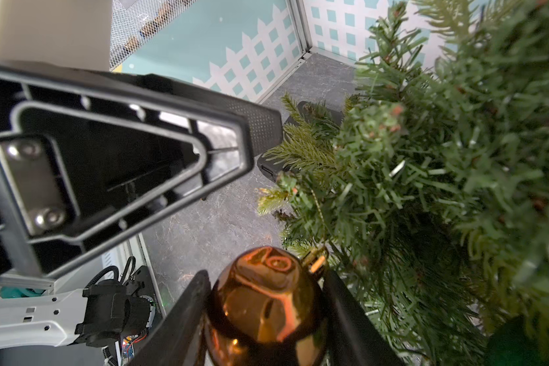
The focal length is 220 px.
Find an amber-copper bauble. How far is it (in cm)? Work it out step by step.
Location: (265, 320)
Opposite edges: (207, 306), (323, 306)
Span in the image = 323 - 207 = 116 px
Real span: about 3.9 cm
Distance from the camera = focal length * real span / span in the image = 220 * 3.9 / 116 = 7.4 cm
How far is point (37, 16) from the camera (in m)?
0.086
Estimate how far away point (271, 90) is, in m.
0.708
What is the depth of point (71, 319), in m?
0.337
